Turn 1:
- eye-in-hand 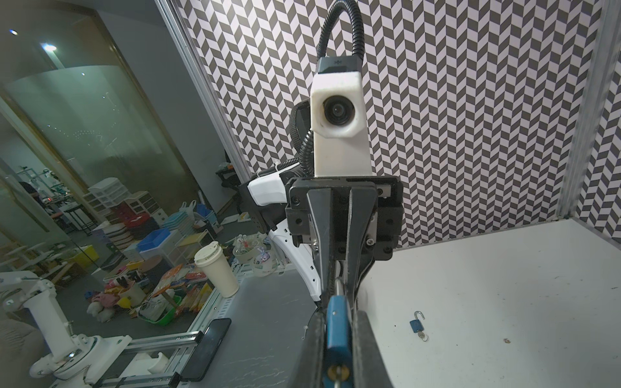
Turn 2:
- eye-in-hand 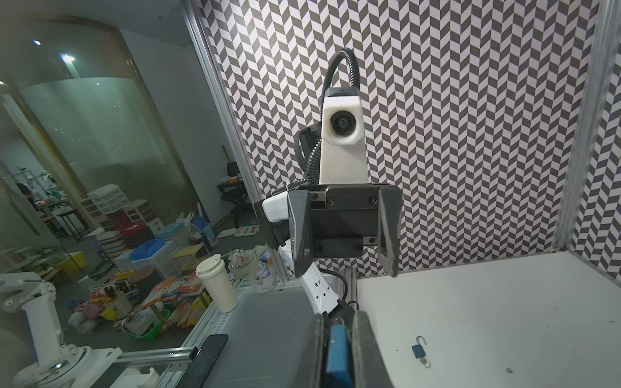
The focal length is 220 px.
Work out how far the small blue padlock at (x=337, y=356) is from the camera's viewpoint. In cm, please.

6.7 centimetres.

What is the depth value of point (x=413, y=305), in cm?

The depth is 66.1 centimetres.

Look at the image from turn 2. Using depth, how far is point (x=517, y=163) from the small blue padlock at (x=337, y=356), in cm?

Roughly 81.8 centimetres.

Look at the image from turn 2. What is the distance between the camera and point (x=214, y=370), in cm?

59.8 centimetres.

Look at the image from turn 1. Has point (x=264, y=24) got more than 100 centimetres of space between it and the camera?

No

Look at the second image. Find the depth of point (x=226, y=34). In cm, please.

I'd say 57.5 centimetres.

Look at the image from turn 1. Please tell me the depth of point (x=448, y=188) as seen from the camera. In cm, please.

Around 69.6 centimetres.

